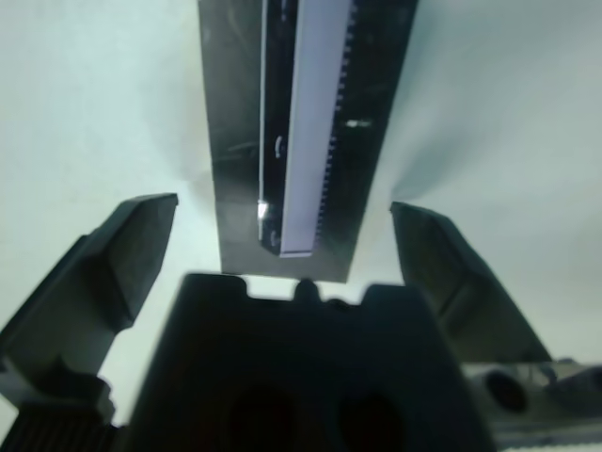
Give me the depth of the lid near <306, 132>. I need it in cm.
Answer:
8.9cm
how far away is pixel <346, 91> from the camera in this shot
I need it in cm.
Answer:
8.3cm
Could you work out the distance between pixel <123, 173> and the lid near <306, 132> (cm)?
Answer:
9.6cm
If I drew a straight line from pixel <509, 188> to pixel <82, 150>, how long would it be (cm)?
Answer:
20.2cm
Could you estimate how far pixel <509, 188> is from the camera (cm)?
Answer:
13.1cm
is pixel <82, 150> more distant from the lens than pixel <320, 40>
Answer yes or no.
Answer:
Yes
